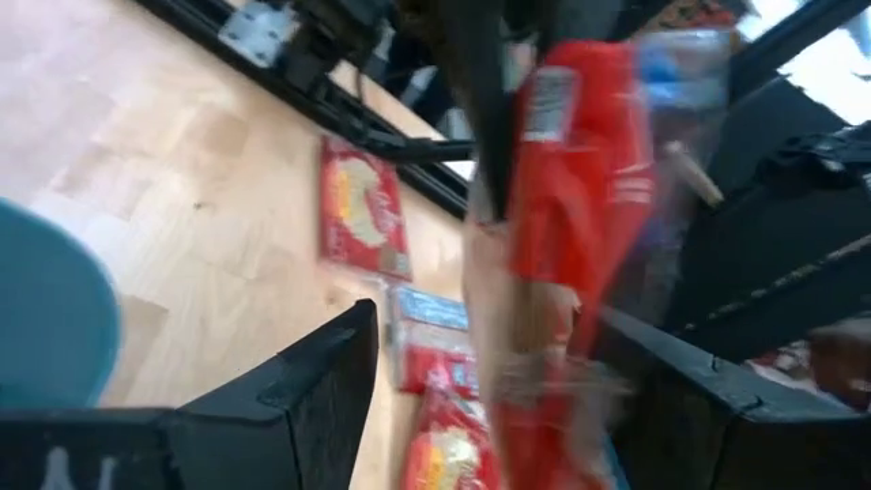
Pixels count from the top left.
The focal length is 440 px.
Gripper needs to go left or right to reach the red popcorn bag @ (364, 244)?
Left
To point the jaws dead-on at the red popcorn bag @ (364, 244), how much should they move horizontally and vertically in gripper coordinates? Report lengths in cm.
Left 8.5 cm / down 8.9 cm
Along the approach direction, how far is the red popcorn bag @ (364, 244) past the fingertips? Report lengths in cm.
Roughly 31.4 cm
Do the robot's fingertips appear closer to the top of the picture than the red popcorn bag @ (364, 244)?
No
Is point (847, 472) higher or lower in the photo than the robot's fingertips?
Lower
